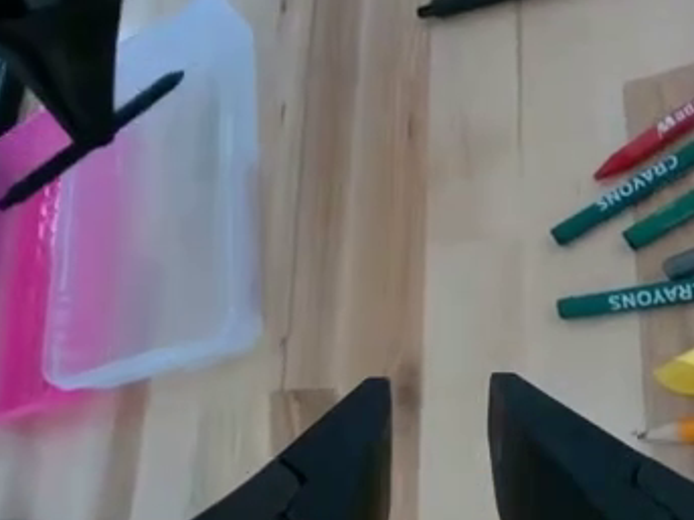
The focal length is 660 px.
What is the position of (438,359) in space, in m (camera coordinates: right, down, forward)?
(0.038, 0.041, 0.267)

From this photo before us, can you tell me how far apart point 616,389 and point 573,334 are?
0.083 feet

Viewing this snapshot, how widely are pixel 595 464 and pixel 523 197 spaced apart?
20.8 cm

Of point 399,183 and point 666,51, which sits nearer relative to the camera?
point 666,51

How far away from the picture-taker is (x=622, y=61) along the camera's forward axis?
260 millimetres

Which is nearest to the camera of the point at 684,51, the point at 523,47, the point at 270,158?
the point at 684,51

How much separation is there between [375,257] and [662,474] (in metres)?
0.237

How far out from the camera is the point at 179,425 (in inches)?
13.58

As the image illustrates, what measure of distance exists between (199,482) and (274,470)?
0.275m

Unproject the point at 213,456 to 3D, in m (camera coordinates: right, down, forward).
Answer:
(-0.066, 0.097, 0.324)

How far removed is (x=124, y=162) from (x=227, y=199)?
144mm

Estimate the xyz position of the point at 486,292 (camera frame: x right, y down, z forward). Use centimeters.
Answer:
(5.7, 1.3, 26.3)

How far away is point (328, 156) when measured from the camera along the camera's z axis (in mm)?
340

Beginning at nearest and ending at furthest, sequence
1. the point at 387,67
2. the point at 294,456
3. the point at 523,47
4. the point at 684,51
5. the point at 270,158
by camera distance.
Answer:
1. the point at 294,456
2. the point at 684,51
3. the point at 523,47
4. the point at 387,67
5. the point at 270,158

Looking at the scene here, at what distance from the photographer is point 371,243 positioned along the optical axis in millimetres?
306

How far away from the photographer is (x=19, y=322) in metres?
0.465

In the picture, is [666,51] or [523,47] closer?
[666,51]

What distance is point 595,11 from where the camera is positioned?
27.4 cm

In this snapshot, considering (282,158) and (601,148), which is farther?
(282,158)

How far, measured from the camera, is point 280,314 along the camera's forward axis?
1.074 ft

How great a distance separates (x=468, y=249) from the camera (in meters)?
0.275

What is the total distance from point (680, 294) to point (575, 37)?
0.405 ft

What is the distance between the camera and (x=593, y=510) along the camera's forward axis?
0.202ft
